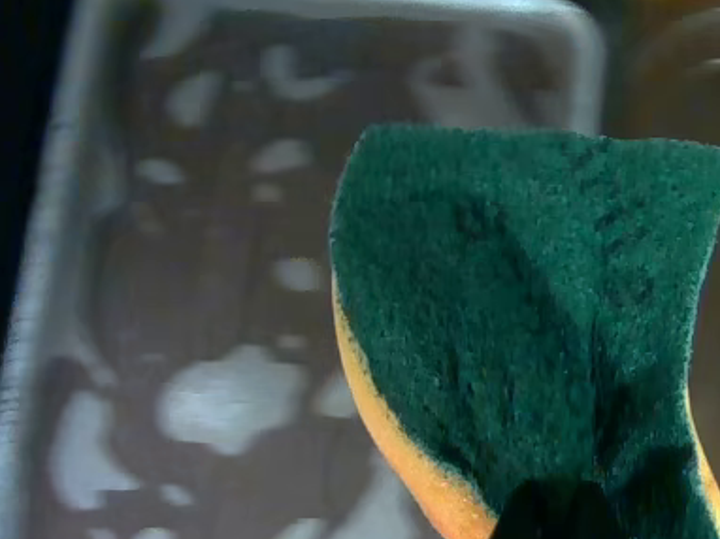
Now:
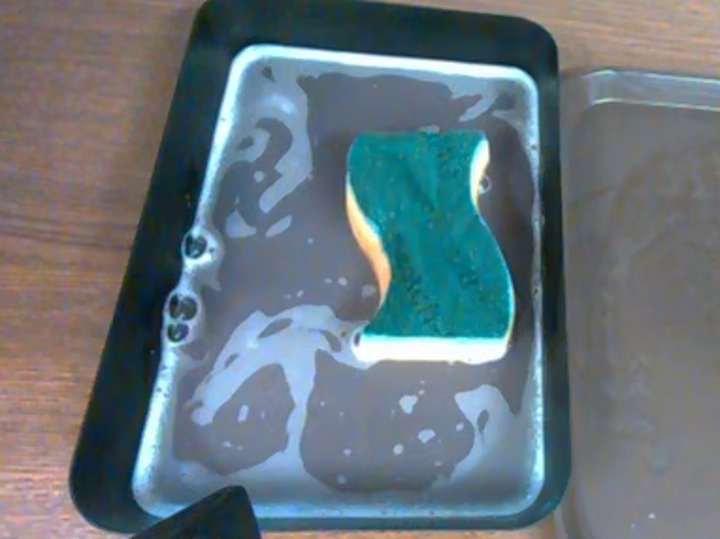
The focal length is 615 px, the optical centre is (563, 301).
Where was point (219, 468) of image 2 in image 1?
out of view
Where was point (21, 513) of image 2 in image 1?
out of view
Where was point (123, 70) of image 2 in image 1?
out of view
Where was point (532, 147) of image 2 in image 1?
hidden
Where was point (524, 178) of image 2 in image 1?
hidden
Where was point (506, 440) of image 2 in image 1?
out of view
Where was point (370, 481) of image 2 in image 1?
out of view
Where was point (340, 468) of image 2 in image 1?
out of view
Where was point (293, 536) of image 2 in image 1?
out of view
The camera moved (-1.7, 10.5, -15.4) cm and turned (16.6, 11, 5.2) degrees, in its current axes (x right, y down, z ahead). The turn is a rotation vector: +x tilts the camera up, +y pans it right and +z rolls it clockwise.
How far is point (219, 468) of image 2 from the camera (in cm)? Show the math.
In image 1: out of view, so can't triangulate
Depth by eye ≈ 26.2 cm
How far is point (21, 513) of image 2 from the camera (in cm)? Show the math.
In image 1: out of view, so can't triangulate
Depth by eye ≈ 24.7 cm
